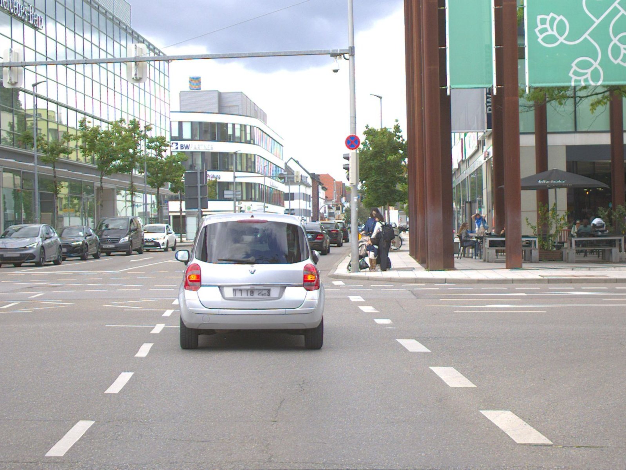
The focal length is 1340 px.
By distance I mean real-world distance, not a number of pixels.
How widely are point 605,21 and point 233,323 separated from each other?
72.9ft

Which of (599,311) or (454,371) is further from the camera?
(599,311)

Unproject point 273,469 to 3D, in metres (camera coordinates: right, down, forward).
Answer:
(-0.24, 1.40, 8.06)

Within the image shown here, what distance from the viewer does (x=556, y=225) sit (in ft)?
162

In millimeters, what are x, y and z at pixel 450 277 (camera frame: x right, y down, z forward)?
(3165, 962, 30707)

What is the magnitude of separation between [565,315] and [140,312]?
654 centimetres

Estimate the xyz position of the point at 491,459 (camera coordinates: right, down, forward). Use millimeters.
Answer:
(1128, 1406, 8457)

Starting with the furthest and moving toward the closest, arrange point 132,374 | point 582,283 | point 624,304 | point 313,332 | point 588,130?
point 588,130, point 582,283, point 624,304, point 313,332, point 132,374

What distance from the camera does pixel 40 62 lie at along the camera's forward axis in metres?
35.2

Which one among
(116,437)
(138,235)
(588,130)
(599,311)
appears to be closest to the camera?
(116,437)

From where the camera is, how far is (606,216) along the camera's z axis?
5225 cm

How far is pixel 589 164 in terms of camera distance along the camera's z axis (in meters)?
51.2

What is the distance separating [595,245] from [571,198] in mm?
8999

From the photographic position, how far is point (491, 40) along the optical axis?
34371 mm

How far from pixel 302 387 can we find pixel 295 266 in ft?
9.62

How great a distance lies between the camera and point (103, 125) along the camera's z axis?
7510 centimetres

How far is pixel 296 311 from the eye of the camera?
14.6 m

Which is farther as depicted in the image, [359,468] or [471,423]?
[471,423]

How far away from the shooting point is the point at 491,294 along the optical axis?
25987mm

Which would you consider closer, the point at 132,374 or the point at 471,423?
the point at 471,423

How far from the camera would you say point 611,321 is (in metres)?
19.6

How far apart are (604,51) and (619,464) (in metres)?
27.2

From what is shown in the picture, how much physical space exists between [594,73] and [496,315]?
49.8ft
